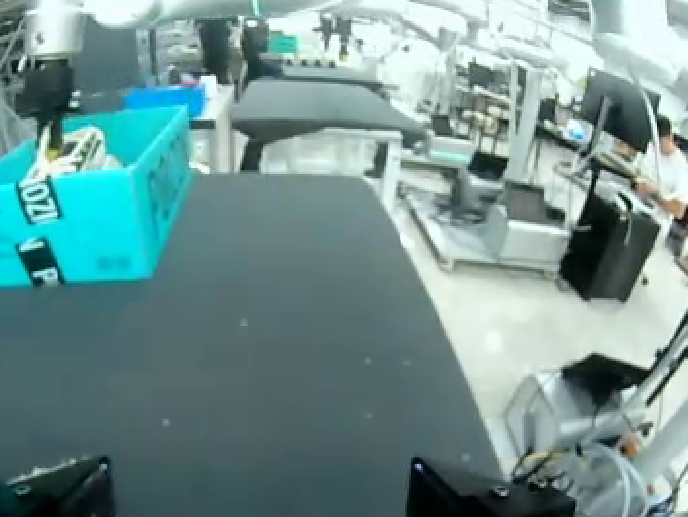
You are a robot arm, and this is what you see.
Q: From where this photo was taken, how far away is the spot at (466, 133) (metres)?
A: 3.686 metres
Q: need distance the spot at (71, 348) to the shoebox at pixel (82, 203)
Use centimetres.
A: 17.5 centimetres
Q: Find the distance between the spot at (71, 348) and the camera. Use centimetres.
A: 37.6 centimetres
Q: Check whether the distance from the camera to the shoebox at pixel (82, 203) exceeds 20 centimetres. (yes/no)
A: yes
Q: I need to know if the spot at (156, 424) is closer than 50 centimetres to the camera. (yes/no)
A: yes
